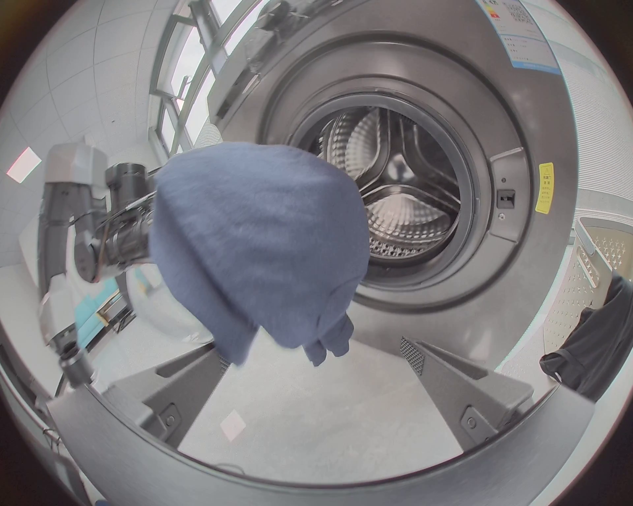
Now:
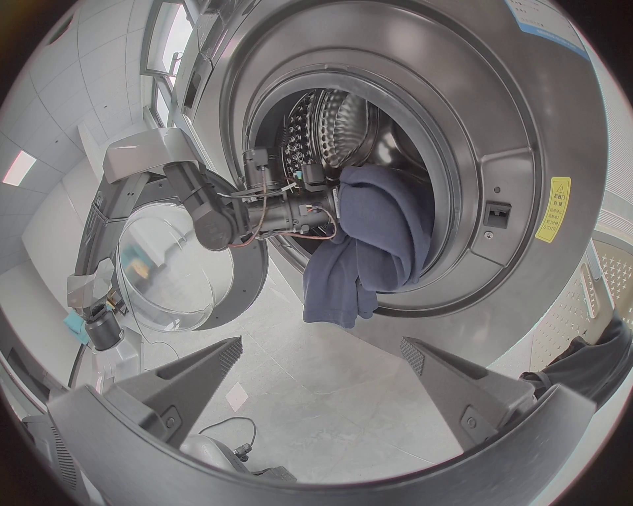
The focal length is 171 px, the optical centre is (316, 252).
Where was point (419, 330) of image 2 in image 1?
[446, 324]
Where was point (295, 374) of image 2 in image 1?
[312, 391]
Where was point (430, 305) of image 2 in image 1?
[457, 294]
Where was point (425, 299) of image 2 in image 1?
[452, 288]
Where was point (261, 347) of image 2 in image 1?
[272, 366]
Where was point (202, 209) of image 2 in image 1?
moved
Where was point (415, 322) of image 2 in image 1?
[442, 315]
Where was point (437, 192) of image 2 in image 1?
[461, 185]
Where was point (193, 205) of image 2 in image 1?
moved
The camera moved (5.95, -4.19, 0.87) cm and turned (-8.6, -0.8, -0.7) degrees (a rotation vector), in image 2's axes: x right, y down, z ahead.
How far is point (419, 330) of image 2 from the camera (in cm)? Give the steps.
In image 1: (446, 324)
Lens distortion: too large to triangulate
Estimated depth ≈ 26.2 cm
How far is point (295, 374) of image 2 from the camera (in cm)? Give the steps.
In image 1: (312, 391)
Lens distortion: too large to triangulate
Estimated depth ≈ 48.6 cm
